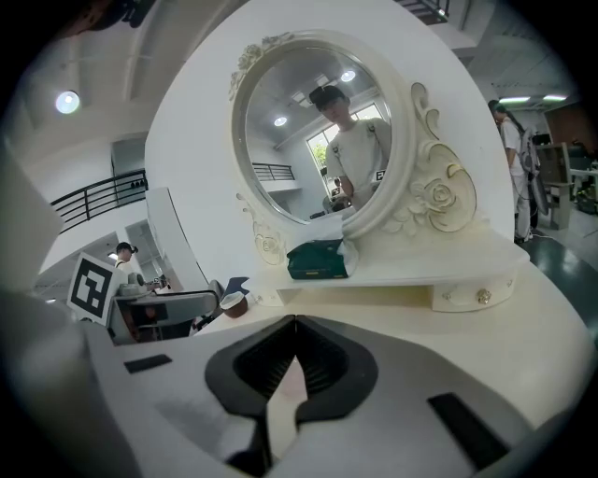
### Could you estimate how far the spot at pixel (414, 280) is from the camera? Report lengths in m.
0.180 meters

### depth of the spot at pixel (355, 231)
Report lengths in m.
0.315 meters

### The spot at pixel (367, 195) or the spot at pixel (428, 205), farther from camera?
the spot at pixel (367, 195)

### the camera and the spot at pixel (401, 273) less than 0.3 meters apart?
yep

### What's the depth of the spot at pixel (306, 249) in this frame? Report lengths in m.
0.320 meters

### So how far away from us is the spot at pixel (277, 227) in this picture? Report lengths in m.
0.439 meters

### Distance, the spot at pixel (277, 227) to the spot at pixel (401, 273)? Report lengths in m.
0.351 meters

